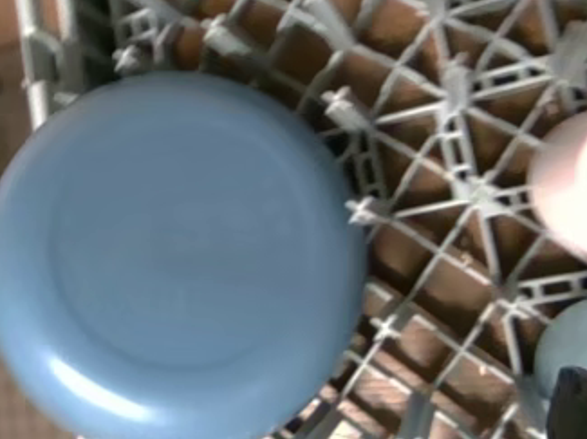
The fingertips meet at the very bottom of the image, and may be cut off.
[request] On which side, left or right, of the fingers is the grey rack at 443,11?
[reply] right
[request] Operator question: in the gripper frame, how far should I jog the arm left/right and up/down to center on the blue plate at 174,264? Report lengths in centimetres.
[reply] left 3.6 centimetres, then down 6.4 centimetres
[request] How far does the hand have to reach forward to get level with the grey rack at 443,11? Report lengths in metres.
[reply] approximately 0.265 metres
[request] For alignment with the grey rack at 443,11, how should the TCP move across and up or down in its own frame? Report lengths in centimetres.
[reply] right 10.4 centimetres, then up 3.4 centimetres
